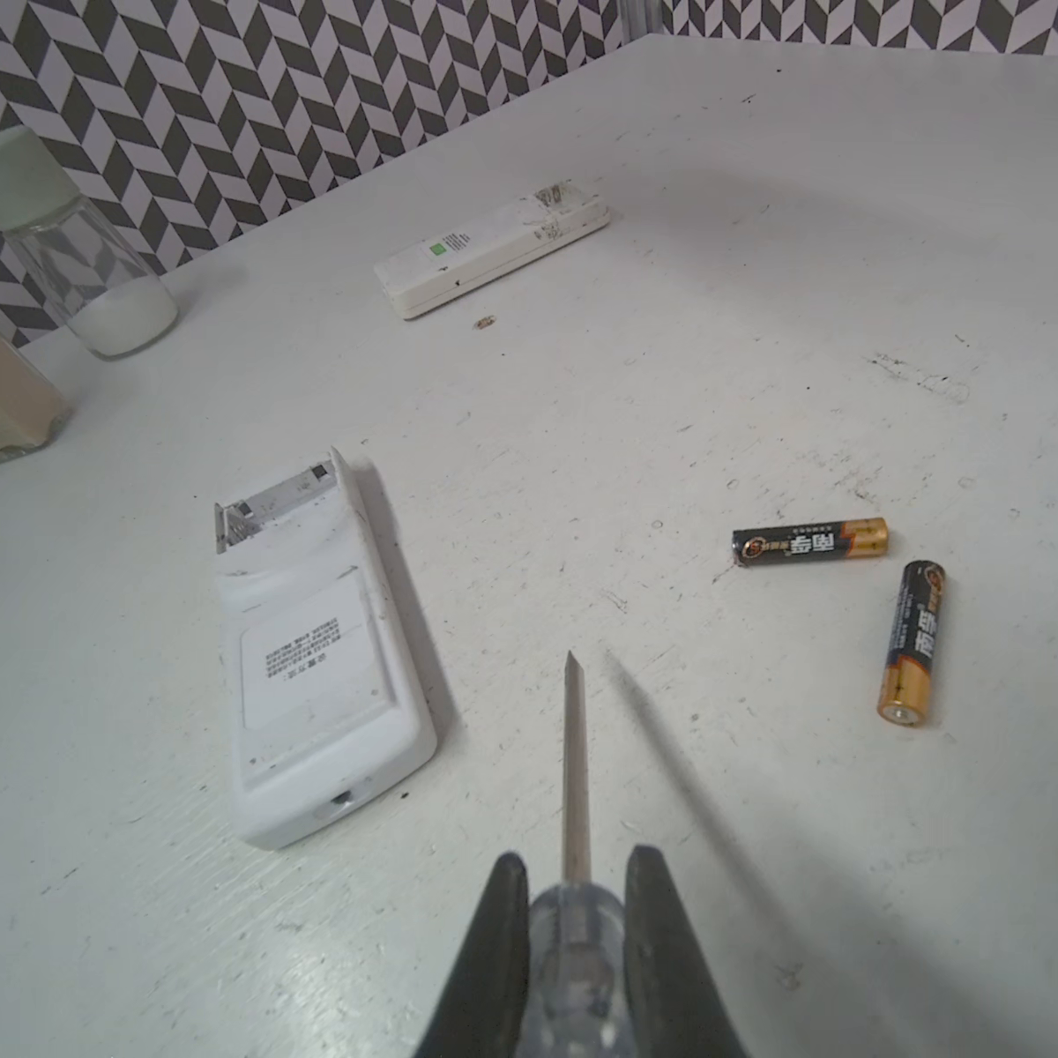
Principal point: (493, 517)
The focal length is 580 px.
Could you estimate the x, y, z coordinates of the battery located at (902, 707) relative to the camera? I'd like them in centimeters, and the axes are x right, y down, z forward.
(8.2, 3.3, 14.2)
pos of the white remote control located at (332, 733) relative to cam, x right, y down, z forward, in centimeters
(-6.2, 4.6, 16.2)
